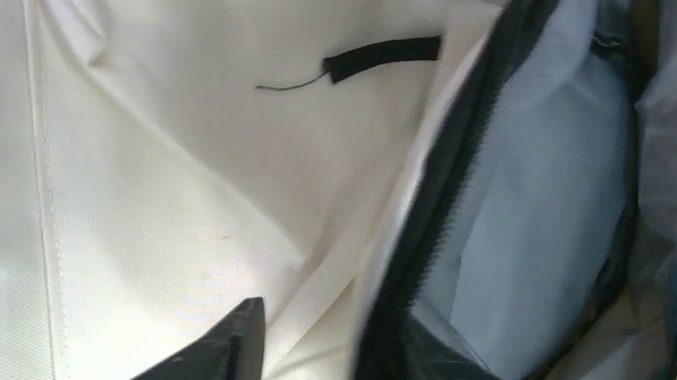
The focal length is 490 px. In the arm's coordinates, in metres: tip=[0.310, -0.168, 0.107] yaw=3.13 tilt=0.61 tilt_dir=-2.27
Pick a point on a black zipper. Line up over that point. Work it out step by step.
Black zipper: at (448, 169)
Where the gripper would land: (248, 229)
Gap right in the image ≈ 0.019 m
Gap up in the image ≈ 0.050 m
Image right, in the arm's axes = (cos(yaw), sin(yaw)) = (cos(3.13), sin(3.13)) = (-1.000, 0.012)
Image up, in the arm's axes = (-sin(yaw), cos(yaw)) = (-0.012, -1.000)
Move = gap right × image right + gap up × image up = 0.019 × (-1.000, 0.012) + 0.050 × (-0.012, -1.000) = (-0.020, -0.050) m
Goal = tip + move = (0.310, -0.168) + (-0.020, -0.050) = (0.290, -0.218) m
Distance to move = √((-0.020)² + (-0.050)²) = 0.054 m
Lined up already (within 0.02 m)? 0.054 ≥ 0.02, so no
